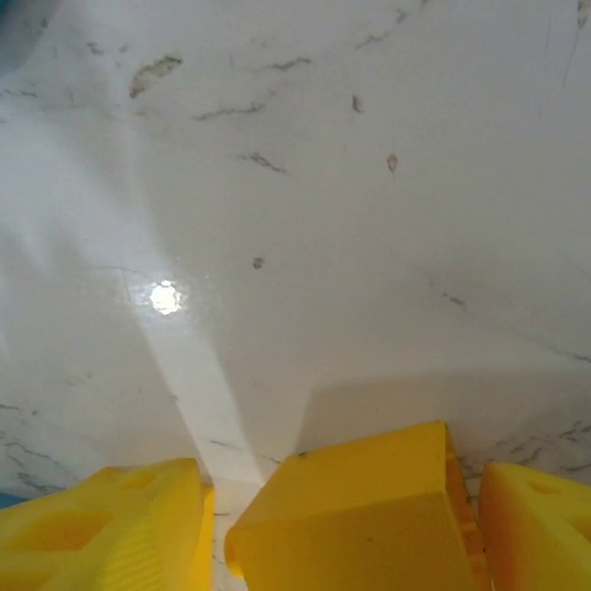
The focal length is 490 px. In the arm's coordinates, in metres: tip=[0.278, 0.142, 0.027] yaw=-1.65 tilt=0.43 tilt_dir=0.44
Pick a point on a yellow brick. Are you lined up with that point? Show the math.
Yellow brick: pixel (351, 511)
Spot straight below the gripper: (341, 486)
Gap right in the picture ≈ 0.005 m
Gap up in the picture ≈ 0.002 m
Picture right, in the arm's axes = (cos(yaw), sin(yaw)) = (cos(-1.65), sin(-1.65)) = (-0.079, -0.997)
Picture up, in the arm's axes = (-sin(yaw), cos(yaw)) = (0.997, -0.079)
Move = gap right × picture right + gap up × picture up = 0.005 × (-0.079, -0.997) + 0.002 × (0.997, -0.079) = (0.002, -0.005) m
New position = tip + move = (0.278, 0.142) + (0.002, -0.005) = (0.280, 0.137) m
Distance to move = √(0.002² + (-0.005)²) = 0.005 m
Lined up (within 0.02 m)? 0.005 < 0.02, so yes
